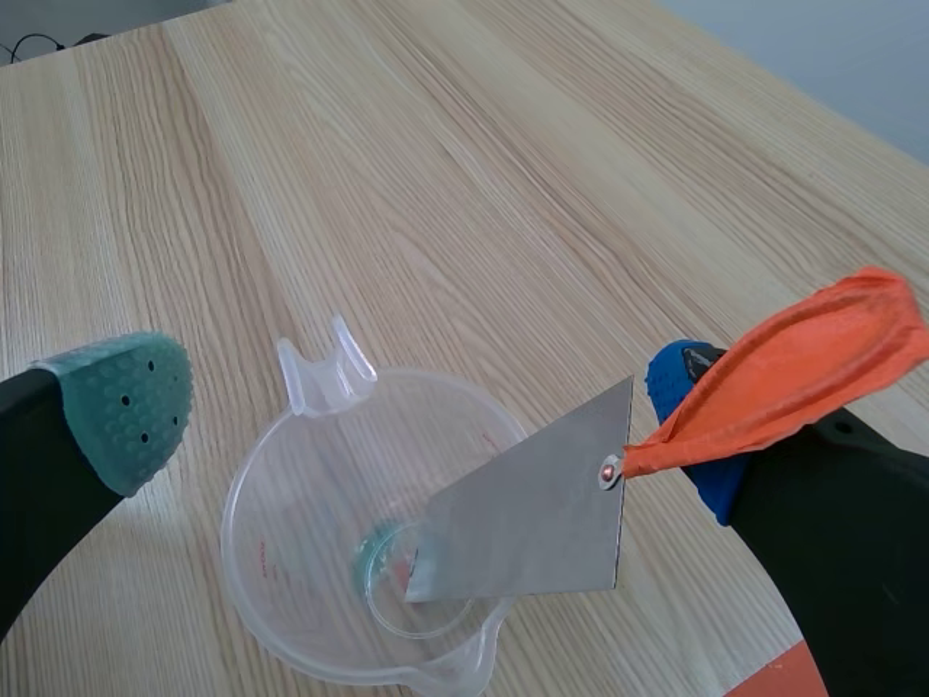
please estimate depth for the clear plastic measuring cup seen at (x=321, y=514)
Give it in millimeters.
204 millimeters
